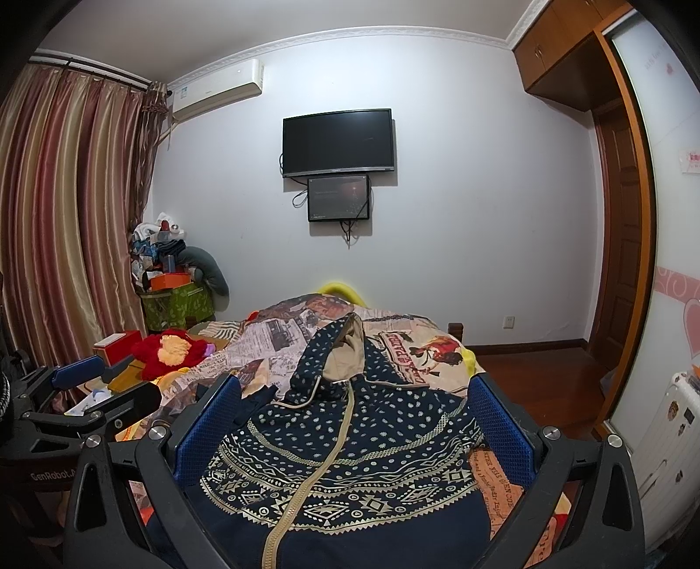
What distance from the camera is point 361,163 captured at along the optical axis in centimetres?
154.9

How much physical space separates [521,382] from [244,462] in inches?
65.68

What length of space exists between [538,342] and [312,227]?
76.99 inches

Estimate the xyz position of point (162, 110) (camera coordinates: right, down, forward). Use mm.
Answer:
(-1703, -1654, 1494)

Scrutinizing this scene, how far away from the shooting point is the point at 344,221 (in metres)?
1.718

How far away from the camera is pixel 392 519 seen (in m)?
0.204

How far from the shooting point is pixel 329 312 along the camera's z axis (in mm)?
1029

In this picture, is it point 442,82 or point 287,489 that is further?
point 442,82

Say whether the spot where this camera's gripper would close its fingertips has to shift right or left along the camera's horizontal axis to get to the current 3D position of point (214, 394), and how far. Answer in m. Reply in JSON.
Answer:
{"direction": "left", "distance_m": 0.055}

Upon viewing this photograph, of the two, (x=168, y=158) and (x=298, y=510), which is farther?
(x=168, y=158)

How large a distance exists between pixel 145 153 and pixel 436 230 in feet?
7.979

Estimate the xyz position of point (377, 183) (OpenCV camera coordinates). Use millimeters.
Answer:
(159, -730, 1635)

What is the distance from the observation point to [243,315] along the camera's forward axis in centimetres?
197.7

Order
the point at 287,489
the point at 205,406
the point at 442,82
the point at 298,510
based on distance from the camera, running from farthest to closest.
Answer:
the point at 442,82 > the point at 287,489 > the point at 298,510 > the point at 205,406

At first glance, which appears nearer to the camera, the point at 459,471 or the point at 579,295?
the point at 459,471

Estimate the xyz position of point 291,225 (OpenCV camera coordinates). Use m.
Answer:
(-0.427, -0.479, 1.768)

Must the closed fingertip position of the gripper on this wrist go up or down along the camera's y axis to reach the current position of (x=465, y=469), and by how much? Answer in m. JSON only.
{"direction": "down", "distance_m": 0.193}

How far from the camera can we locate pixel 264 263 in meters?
1.854

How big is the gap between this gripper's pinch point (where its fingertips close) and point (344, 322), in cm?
63.1

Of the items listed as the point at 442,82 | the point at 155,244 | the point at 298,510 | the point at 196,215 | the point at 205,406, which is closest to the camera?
the point at 205,406

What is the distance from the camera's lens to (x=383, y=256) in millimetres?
1754

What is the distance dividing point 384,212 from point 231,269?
1.201m

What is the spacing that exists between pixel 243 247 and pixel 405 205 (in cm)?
118.9

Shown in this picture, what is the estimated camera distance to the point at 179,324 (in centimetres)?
153.3

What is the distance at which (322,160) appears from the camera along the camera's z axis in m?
1.569

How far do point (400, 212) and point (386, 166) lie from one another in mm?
316

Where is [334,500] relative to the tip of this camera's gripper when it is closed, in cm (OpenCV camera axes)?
(-2.2, 19.5, 10.8)
